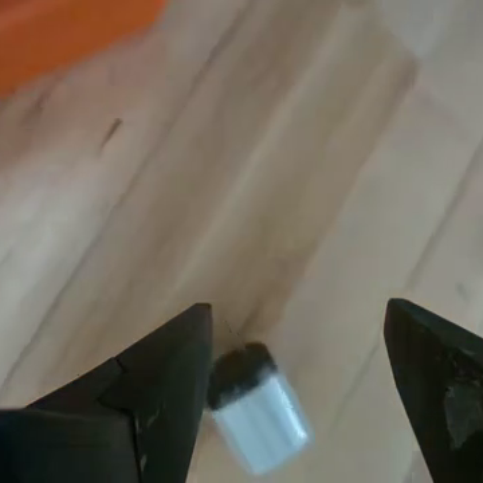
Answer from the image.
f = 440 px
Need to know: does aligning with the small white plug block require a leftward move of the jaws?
Yes.

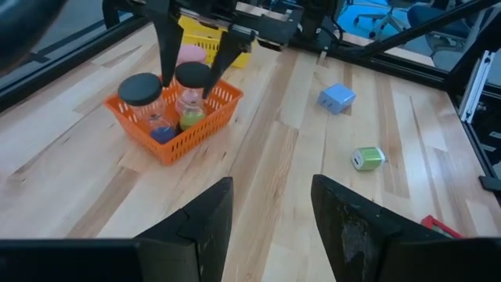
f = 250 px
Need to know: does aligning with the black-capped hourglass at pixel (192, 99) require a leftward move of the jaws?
Yes.

